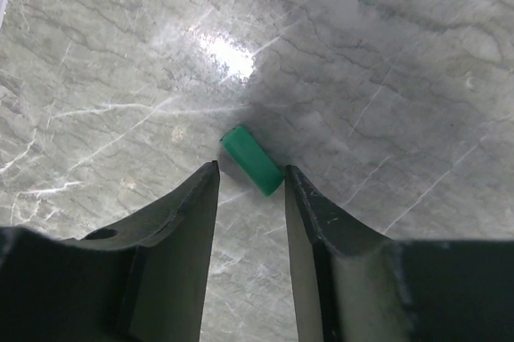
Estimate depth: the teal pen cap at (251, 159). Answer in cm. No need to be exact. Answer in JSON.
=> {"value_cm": 15}
